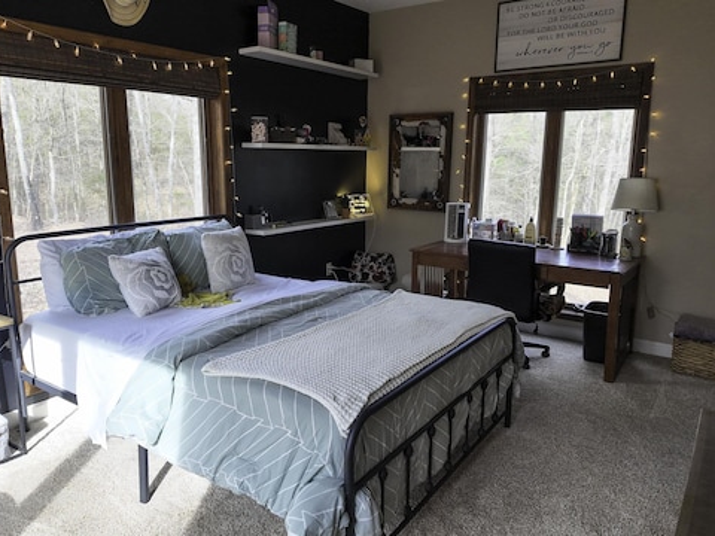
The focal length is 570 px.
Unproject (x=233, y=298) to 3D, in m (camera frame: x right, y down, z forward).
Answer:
(-0.70, 0.17, 3.20)

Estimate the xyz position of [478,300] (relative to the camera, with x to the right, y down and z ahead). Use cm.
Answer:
(83, 22, 396)

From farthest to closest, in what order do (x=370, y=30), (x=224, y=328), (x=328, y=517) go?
(x=370, y=30), (x=224, y=328), (x=328, y=517)

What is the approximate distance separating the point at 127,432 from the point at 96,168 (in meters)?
1.73

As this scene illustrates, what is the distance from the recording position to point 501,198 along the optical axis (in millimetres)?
4876

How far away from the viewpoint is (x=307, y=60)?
432 centimetres

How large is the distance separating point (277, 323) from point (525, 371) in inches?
78.9

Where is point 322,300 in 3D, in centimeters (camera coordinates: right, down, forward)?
(-19, 17, 305)

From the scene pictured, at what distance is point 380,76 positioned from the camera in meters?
5.28

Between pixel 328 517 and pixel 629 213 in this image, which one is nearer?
pixel 328 517

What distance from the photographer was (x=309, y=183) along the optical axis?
489 centimetres

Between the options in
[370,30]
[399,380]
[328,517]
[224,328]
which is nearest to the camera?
[328,517]

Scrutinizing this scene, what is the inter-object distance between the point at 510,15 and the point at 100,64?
307cm

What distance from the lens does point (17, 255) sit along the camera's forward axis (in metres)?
2.96

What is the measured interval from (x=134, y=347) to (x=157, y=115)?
182 centimetres

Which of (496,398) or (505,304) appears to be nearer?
(496,398)

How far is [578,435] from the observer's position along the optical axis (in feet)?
10.00

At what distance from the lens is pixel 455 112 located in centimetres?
491

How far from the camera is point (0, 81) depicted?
2.82 m

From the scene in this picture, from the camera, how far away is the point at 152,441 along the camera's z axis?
2.23m

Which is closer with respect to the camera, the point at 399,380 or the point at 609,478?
the point at 399,380

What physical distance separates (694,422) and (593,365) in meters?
0.88

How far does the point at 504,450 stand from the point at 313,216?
2.75 meters
